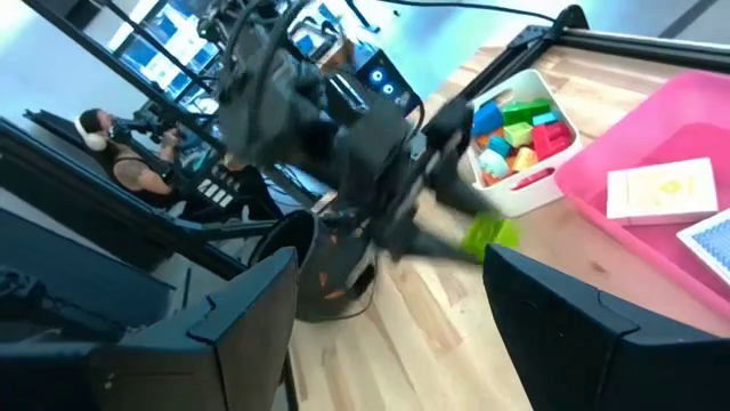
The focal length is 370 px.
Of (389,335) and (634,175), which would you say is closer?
(634,175)

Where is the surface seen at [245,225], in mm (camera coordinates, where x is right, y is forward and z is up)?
(-215, 682, -42)

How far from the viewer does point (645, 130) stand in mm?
432

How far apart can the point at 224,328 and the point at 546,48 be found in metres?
0.779

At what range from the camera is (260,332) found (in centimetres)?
7.7

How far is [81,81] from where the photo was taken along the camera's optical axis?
366.3cm

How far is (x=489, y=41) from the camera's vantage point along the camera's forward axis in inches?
31.92

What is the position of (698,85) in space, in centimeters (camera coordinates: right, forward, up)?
(36.3, 39.9, 12.7)

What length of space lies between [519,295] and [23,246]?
3714 mm

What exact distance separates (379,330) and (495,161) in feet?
0.976

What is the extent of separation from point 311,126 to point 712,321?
1.265ft

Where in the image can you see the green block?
(491, 235)

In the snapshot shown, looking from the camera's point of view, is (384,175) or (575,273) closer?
(384,175)

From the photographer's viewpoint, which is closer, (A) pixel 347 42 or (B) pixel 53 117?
(A) pixel 347 42

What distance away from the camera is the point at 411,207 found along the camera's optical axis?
11.64 inches

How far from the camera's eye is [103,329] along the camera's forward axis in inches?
107.89

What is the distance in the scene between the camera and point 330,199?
34.16 inches

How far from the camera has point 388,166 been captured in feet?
0.947
